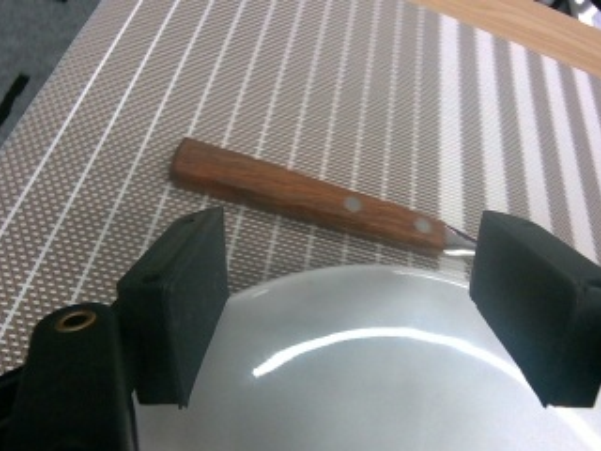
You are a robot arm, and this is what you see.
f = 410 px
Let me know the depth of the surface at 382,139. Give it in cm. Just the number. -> 17.4
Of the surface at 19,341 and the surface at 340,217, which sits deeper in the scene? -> surface at 340,217
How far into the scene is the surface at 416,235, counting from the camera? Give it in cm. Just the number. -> 14.5
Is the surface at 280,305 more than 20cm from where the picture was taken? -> No.
